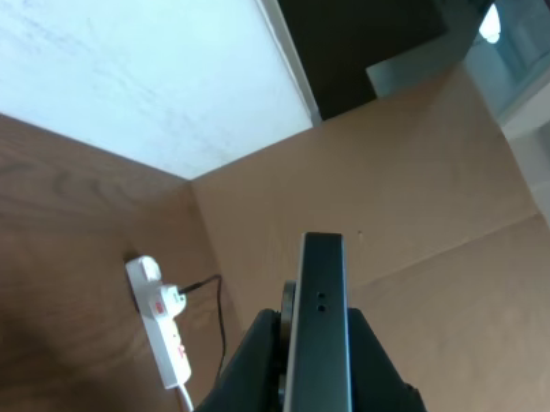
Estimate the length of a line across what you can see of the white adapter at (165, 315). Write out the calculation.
Real span ≈ 20.5 cm
Opposite edges: (145, 257), (187, 379)
Span in pixels = √((187 - 145)² + (379 - 257)²) = 129 px
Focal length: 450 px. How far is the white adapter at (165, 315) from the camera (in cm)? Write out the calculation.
Depth = focal length · real span / span in pixels = 450 · 20.5 / 129 = 71.5 cm
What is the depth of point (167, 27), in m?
0.531
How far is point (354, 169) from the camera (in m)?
1.092
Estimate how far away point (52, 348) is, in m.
0.491
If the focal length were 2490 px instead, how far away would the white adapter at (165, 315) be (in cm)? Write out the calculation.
Depth = focal length · real span / span in pixels = 2490 · 20.5 / 129 = 395.7 cm
